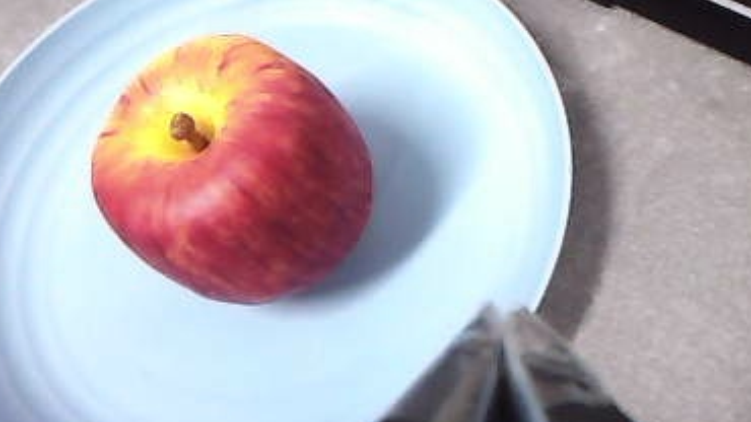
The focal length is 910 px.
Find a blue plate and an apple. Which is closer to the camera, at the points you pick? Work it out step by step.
Blue plate: at (114, 388), depth ~ 27.1 cm
Apple: at (232, 161), depth ~ 22.7 cm
Depths: 22.7 < 27.1
Answer: apple
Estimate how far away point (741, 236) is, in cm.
27.9
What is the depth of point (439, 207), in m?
0.29
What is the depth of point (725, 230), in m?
0.28
